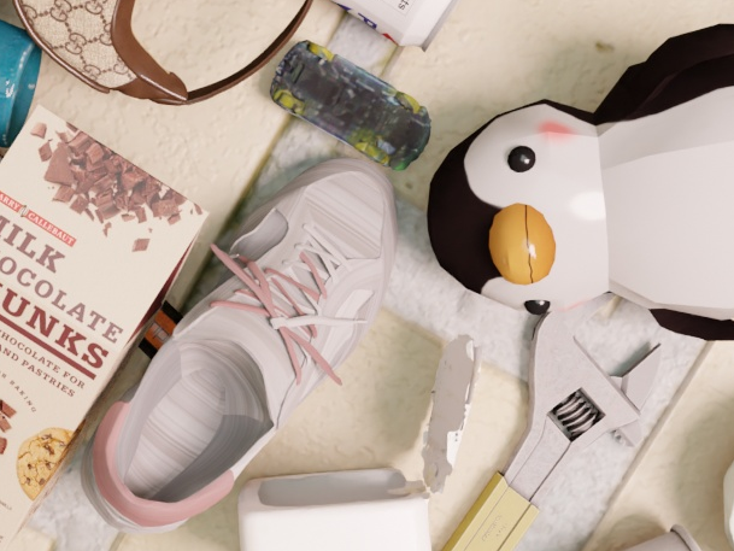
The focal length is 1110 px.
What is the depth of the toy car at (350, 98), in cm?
59.1
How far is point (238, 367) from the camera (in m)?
0.51
